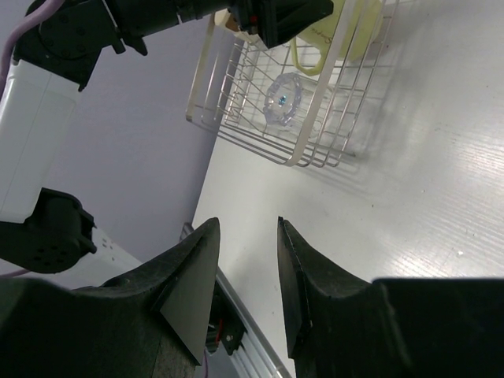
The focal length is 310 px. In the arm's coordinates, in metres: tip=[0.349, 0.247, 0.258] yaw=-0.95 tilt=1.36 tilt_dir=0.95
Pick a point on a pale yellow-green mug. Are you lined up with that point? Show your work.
Pale yellow-green mug: at (317, 35)
Spot straight below the gripper: (477, 253)
Offset right in the picture ~ -0.078 m
Offset up in the picture ~ 0.251 m
Picture right, in the arm's axes = (cos(yaw), sin(yaw)) = (cos(-0.95), sin(-0.95)) = (0.582, -0.813)
Picture up, in the arm's axes = (-sin(yaw), cos(yaw)) = (0.813, 0.582)
Move = offset right * picture right + offset up * picture up = -0.078 * (0.582, -0.813) + 0.251 * (0.813, 0.582) = (0.159, 0.209) m
Target = tip + move = (0.349, 0.247) + (0.159, 0.209) = (0.508, 0.456) m
Distance to move = sqrt(0.159**2 + 0.209**2) = 0.263 m
Lined up (within 0.02 m)? 0.263 >= 0.02, so no
